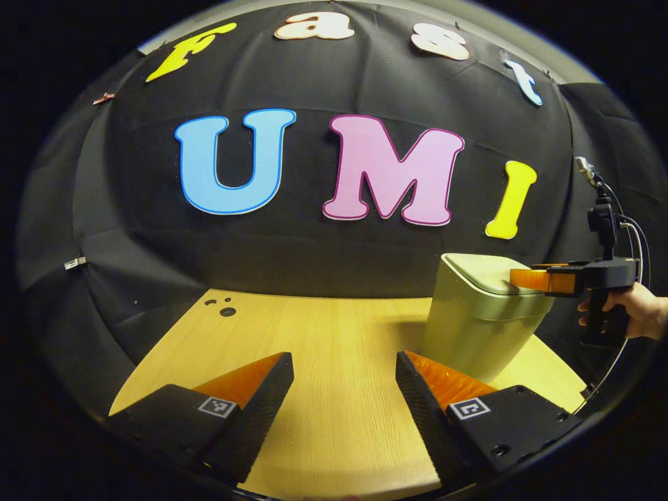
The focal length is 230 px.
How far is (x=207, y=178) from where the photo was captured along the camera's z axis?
1.514 feet

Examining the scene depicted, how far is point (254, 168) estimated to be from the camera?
0.463 metres

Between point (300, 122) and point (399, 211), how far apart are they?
350mm

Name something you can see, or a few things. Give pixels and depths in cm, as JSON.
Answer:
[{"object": "wooden table", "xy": [326, 334], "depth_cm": 53.8}, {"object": "garbage bin", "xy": [477, 324], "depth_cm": 26.0}]

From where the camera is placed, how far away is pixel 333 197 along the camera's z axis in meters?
0.518

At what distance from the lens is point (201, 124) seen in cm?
39.6

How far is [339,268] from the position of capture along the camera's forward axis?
2.034ft

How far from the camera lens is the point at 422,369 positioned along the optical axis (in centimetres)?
11.4

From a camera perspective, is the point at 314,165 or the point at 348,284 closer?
the point at 314,165

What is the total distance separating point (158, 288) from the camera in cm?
57.9

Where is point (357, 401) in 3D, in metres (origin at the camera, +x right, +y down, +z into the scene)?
(0.041, 0.325, 0.331)

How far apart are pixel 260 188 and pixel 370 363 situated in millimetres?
523

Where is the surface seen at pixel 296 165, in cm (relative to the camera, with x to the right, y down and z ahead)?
(-8.9, -22.2, 47.7)

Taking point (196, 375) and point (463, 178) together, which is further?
point (463, 178)

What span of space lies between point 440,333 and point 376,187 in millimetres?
393

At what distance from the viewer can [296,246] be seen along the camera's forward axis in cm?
57.9

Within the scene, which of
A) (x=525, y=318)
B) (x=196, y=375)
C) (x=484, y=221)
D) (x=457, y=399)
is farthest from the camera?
(x=484, y=221)

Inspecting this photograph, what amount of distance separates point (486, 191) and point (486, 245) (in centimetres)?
19.4
